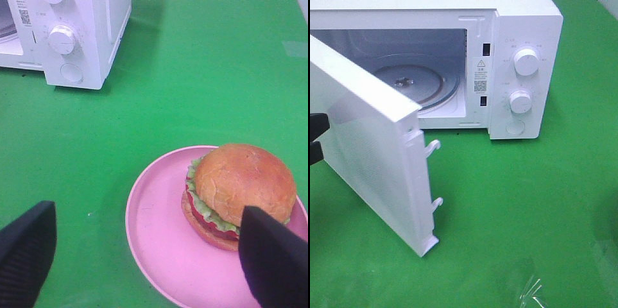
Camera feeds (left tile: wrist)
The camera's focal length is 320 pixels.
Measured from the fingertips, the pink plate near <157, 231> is 268 mm away.
